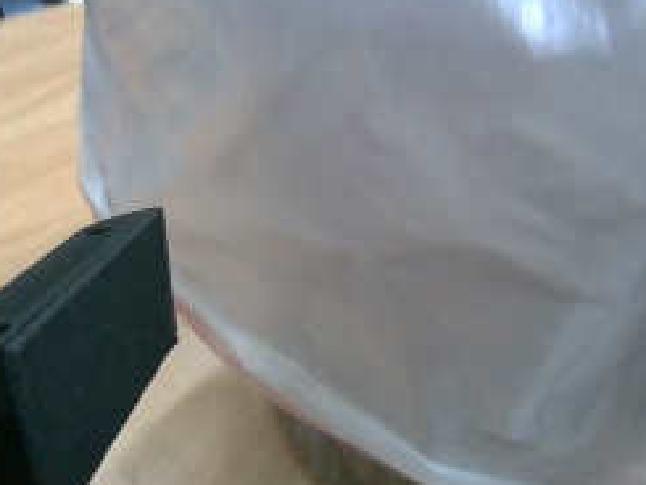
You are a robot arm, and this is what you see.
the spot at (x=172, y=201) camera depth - 155 mm.
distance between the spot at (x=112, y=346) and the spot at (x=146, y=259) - 15 mm.
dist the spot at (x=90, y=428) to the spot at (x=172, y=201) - 86 mm.
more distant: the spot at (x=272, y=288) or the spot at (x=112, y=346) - The spot at (x=272, y=288).
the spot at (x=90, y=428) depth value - 77 mm.
